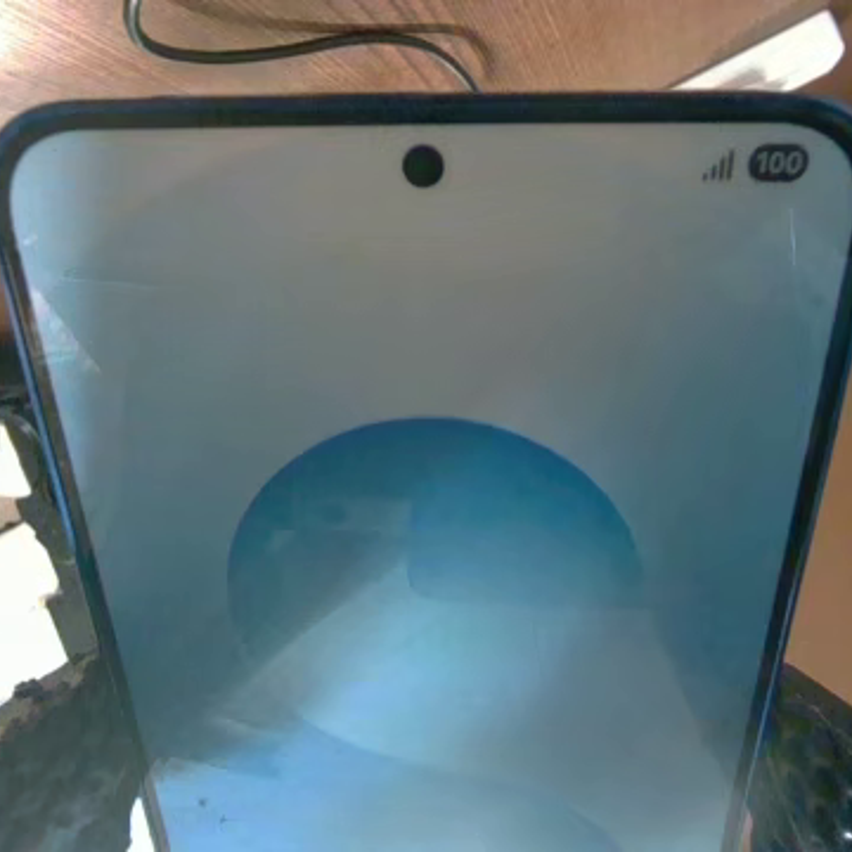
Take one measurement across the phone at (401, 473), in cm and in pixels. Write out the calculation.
Physical size: about 7.4 cm
Edge pixels: (53, 473), (822, 473)
Size in pixels = 822 - 53 = 769 px
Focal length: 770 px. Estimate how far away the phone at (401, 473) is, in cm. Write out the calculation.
Depth = focal length * physical size / size in pixels = 770 * 7.4 / 769 = 7.4 cm
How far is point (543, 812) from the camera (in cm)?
9.3
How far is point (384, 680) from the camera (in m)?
0.085
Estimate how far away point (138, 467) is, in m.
0.074
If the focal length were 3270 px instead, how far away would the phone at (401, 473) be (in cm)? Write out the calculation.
Depth = focal length * physical size / size in pixels = 3270 * 7.4 / 769 = 31.5 cm
